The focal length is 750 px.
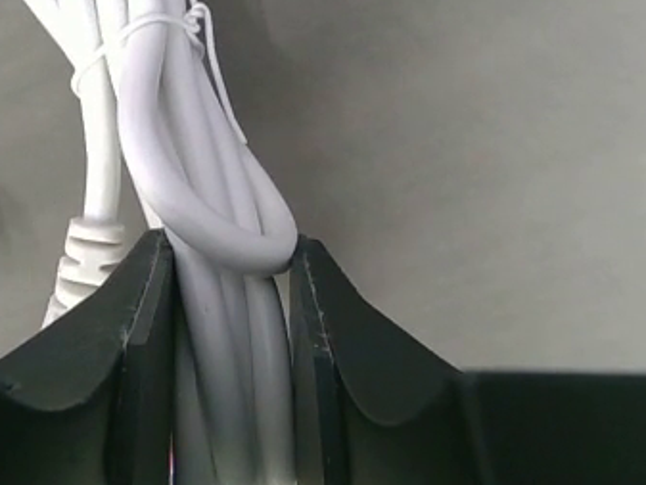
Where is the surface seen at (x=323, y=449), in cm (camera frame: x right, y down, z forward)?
(0.0, 2.4, 9.1)

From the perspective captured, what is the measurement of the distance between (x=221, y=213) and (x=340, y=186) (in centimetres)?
6.4

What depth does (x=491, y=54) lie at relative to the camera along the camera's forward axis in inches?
6.95

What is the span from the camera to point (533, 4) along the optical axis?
0.564 feet

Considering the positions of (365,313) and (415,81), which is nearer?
(365,313)

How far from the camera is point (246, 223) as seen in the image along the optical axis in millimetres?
134

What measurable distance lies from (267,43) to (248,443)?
0.325 ft

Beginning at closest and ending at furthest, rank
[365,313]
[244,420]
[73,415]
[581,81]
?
[73,415]
[365,313]
[244,420]
[581,81]

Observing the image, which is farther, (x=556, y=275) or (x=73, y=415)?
(x=556, y=275)

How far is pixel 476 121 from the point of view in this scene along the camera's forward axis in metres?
0.182

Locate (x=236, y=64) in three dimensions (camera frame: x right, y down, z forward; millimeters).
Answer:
(-22, -45, 185)

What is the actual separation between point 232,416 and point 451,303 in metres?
0.085

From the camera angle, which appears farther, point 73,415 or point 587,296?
point 587,296

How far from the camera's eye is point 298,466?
13.7 centimetres

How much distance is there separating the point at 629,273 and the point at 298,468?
0.097m

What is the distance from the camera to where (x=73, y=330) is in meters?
0.092

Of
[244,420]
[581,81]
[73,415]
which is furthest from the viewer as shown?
[581,81]

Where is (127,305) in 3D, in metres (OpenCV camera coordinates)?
(-0.027, 0.009, 0.102)

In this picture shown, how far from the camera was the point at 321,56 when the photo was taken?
18.2cm

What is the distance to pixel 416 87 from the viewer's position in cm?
18.1

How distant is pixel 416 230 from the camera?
0.191 meters

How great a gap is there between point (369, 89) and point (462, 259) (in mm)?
48

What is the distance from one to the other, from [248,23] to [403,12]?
0.125 ft
